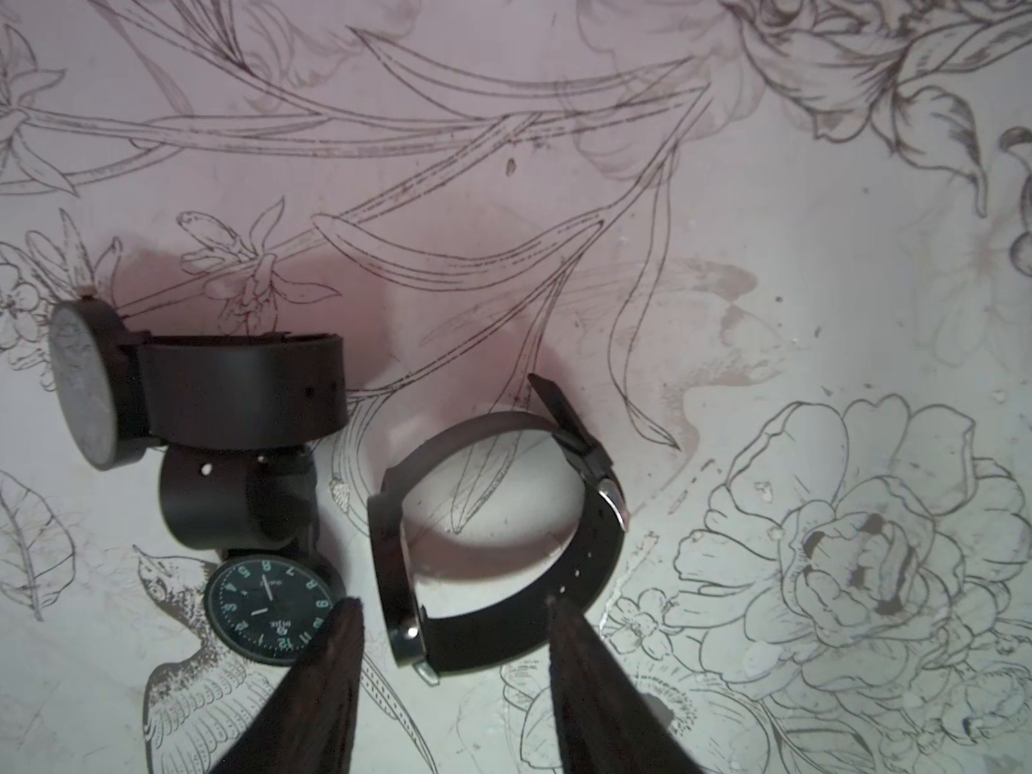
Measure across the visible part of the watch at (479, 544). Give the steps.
Physical size ≈ 6.9 cm
Endpoints: (382, 607), (611, 461)
Apparent size = √((611 − 382)² + (607 − 461)²) = 272 px
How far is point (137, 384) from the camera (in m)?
0.098
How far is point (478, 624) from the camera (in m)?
0.126
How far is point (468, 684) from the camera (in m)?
0.146
